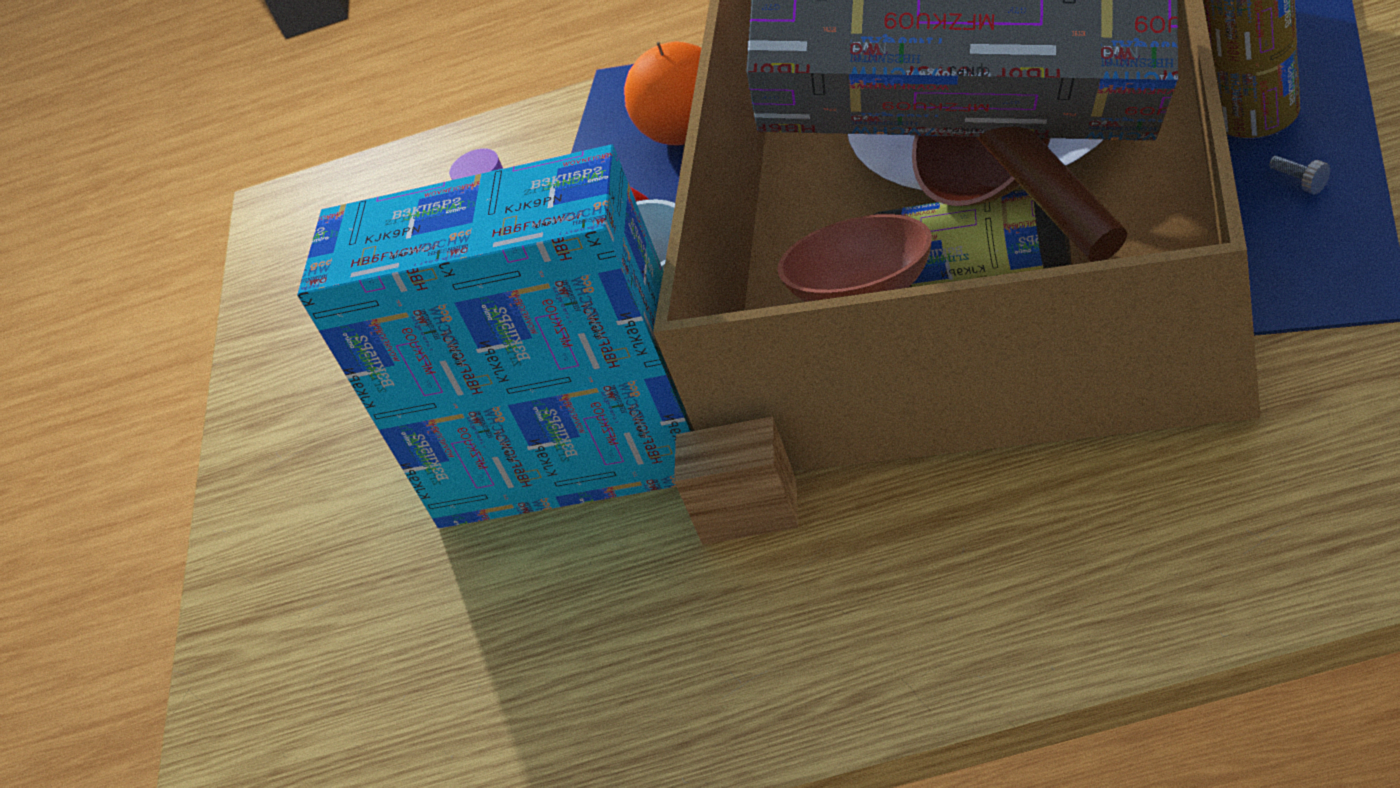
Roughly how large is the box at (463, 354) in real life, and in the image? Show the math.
Actual size: about 17.3 cm
Endpoints: (349, 380), (656, 312)
Size in pixels = sqrt((656 - 349)^2 + (380 - 312)^2) = 314 px
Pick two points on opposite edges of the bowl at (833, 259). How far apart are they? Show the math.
Actual size: about 8.7 cm
Endpoints: (778, 267), (930, 245)
Size in pixels = sqrt((930 - 778)^2 + (267 - 245)^2) = 154 px
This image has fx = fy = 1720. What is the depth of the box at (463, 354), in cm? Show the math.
Depth = focal length * actual size / size in pixels = 1720 * 17.3 / 314 = 94.8 cm
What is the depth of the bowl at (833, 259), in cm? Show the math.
Depth = focal length * actual size / size in pixels = 1720 * 8.7 / 154 = 97.2 cm
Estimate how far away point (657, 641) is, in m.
0.921
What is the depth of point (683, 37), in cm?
247.5
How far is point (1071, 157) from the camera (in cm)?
105.5
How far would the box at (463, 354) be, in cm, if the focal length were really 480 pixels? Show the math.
Depth = focal length * actual size / size in pixels = 480 * 17.3 / 314 = 26.4 cm
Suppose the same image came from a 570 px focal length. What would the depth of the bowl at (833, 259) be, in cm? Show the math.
Depth = focal length * actual size / size in pixels = 570 * 8.7 / 154 = 32.2 cm
